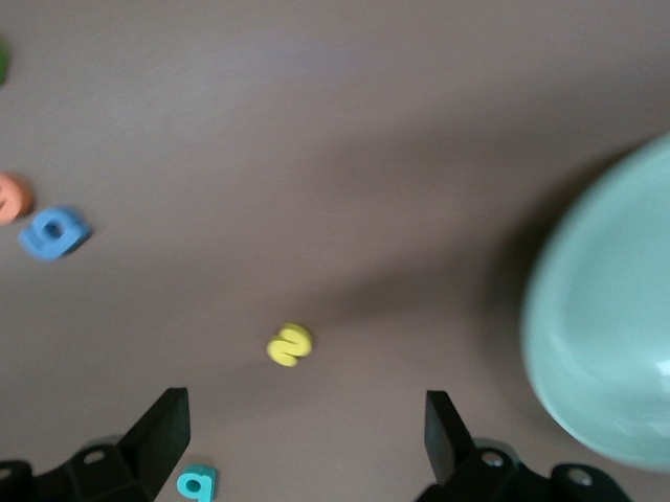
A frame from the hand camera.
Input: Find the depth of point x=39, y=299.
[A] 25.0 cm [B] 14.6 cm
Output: [A] 25.0 cm
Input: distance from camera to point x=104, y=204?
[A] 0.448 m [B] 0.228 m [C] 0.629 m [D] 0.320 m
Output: [B] 0.228 m
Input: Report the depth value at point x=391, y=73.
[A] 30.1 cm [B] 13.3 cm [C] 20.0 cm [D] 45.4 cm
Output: [C] 20.0 cm
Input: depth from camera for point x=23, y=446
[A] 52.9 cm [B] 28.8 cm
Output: [B] 28.8 cm
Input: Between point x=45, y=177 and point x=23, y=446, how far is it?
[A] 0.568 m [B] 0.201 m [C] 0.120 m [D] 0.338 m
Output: [B] 0.201 m
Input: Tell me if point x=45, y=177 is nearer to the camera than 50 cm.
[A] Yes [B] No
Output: [A] Yes
